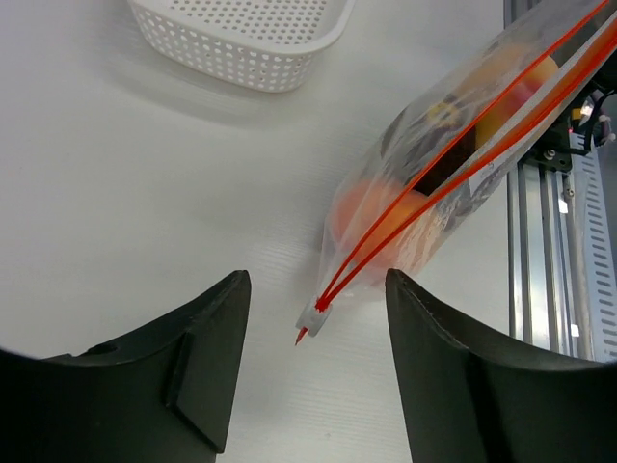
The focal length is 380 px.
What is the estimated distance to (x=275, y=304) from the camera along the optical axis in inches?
13.23

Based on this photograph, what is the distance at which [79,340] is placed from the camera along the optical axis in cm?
29.4

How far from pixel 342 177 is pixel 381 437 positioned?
246mm

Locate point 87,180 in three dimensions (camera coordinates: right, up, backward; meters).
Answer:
(-0.208, 0.047, -0.343)

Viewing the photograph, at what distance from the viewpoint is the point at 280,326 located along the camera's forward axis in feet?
1.081

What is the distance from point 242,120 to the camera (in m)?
0.402

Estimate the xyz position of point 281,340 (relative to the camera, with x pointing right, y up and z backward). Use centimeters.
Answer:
(-2.7, -9.3, -32.6)

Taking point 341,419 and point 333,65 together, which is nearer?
point 341,419

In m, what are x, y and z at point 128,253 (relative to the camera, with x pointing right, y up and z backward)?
(-0.161, -0.018, -0.326)

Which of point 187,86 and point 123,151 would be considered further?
point 187,86

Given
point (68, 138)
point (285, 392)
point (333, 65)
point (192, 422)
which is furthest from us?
point (333, 65)

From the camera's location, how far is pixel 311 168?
39.6 centimetres

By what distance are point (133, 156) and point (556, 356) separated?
376 mm

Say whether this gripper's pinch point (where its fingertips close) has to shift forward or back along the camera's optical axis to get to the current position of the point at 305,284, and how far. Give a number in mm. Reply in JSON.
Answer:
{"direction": "forward", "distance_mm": 199}

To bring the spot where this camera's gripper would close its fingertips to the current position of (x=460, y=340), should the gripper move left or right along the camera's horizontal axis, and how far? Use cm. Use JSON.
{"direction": "right", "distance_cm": 3.1}

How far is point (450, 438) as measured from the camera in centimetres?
7.7

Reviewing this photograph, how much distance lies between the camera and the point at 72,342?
29.2 centimetres

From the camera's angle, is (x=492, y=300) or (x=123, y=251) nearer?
(x=123, y=251)

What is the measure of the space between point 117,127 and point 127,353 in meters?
0.360

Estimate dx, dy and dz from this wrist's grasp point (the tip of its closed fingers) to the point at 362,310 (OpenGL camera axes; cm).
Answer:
(4.4, -5.3, -20.1)

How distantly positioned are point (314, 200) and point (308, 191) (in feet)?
0.036

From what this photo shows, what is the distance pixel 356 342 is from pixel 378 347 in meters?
0.021

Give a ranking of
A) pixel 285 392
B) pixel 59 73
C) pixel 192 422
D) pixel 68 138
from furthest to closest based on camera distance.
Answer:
pixel 59 73
pixel 68 138
pixel 285 392
pixel 192 422

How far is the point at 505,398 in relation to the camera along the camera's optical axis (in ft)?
0.176

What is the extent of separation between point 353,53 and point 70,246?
1.255 ft

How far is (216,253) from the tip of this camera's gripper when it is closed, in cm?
21.3

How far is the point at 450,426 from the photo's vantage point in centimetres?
7.6
